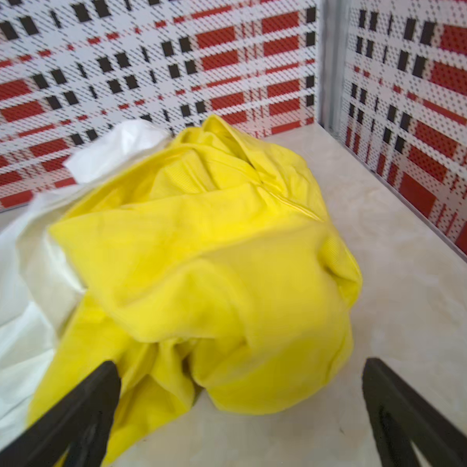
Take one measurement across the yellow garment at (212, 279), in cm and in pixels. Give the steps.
Physical size ~ 21.3 cm
Opposite edges: (53, 359), (330, 221)
Apparent size = sqrt((330 - 53)**2 + (359 - 221)**2) = 309 px
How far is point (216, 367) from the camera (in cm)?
18.3
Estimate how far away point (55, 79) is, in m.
0.441
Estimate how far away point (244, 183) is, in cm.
22.2
